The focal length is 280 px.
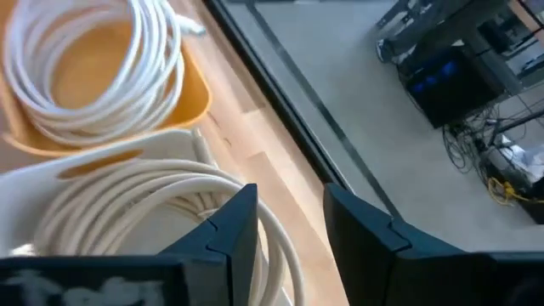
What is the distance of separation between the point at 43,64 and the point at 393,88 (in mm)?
2380

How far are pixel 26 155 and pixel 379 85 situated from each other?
2280 millimetres

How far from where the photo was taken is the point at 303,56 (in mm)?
1926

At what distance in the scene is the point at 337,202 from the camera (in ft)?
0.31

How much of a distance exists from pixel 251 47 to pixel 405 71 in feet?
7.66

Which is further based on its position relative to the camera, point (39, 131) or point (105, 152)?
point (39, 131)

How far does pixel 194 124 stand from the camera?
216 mm

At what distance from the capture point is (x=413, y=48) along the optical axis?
7.853 ft

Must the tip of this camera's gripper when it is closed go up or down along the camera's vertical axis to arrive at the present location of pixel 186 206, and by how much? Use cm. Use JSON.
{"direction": "down", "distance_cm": 2.4}

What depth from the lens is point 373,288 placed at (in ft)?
0.24

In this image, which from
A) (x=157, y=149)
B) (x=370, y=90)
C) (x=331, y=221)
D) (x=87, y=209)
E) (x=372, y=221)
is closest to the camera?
(x=372, y=221)

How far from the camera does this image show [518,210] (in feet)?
7.40

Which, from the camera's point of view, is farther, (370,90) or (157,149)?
(370,90)

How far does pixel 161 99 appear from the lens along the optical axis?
0.23 m

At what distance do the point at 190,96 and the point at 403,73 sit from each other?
8.222 feet

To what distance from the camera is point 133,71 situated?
0.693ft

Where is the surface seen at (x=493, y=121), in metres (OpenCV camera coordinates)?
(1.850, -0.244, 2.278)

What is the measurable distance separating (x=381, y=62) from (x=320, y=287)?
7.906ft

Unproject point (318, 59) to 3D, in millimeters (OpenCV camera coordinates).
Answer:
(337, -654, 1979)

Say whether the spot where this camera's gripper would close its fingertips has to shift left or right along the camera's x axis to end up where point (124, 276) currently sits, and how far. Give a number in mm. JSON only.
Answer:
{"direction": "left", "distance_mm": 29}

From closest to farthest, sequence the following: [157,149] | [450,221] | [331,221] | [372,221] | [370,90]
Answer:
1. [372,221]
2. [331,221]
3. [157,149]
4. [450,221]
5. [370,90]

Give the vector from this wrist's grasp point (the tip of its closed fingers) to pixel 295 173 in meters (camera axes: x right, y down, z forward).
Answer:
(0.020, 0.010, 0.239)

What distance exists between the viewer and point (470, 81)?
1.93m

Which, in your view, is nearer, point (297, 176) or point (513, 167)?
point (297, 176)

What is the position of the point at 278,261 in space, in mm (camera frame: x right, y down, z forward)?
(5, 74, 185)

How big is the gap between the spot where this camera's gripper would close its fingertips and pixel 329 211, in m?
0.01

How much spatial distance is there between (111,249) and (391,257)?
17.1 centimetres
